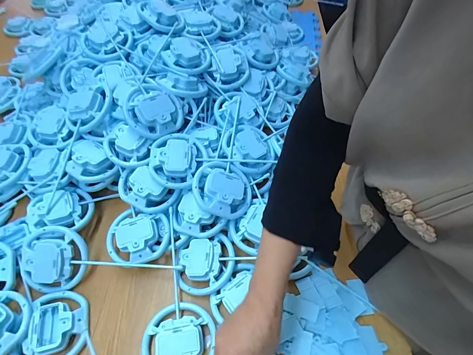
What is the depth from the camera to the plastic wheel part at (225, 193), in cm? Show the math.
Opposite edges: (192, 190), (251, 191)
Actual size parallel to the image plane ~ 10.0 cm
Size in the image = sqrt((251 - 192)**2 + (191 - 190)**2) = 59 px
Focal length ~ 280 px
Depth = focal length * actual size / size in the image = 280 * 10.0 / 59 = 47.5 cm
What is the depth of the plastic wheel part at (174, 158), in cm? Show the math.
Opposite edges: (149, 157), (208, 157)
Actual size parallel to the image plane ~ 10.2 cm
Size in the image = 208 - 149 = 59 px
Depth = focal length * actual size / size in the image = 280 * 10.2 / 59 = 48.4 cm
